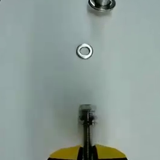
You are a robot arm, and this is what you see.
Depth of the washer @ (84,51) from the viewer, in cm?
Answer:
14.4 cm from the camera.
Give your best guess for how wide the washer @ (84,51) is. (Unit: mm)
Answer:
I'd estimate 19 mm.
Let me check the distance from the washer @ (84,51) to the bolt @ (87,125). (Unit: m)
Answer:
The distance is about 0.084 m.
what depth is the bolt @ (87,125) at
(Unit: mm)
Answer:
Roughly 126 mm.
